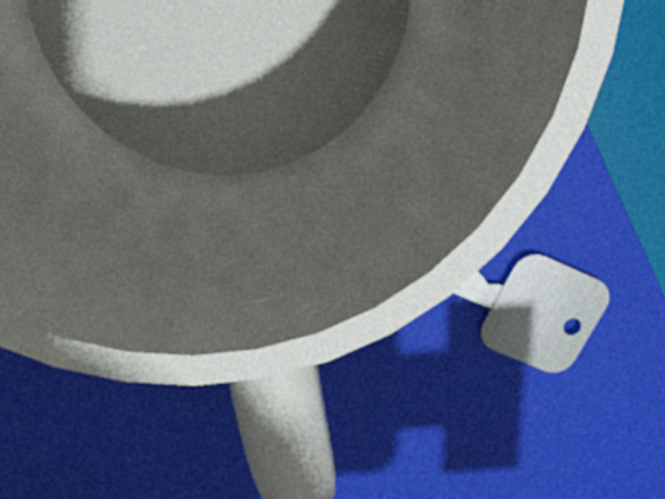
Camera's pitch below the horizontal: 71 degrees
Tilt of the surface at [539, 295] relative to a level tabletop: 0 degrees
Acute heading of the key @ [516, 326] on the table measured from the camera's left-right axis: 25 degrees
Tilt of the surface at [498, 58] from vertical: 0 degrees
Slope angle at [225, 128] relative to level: 0 degrees
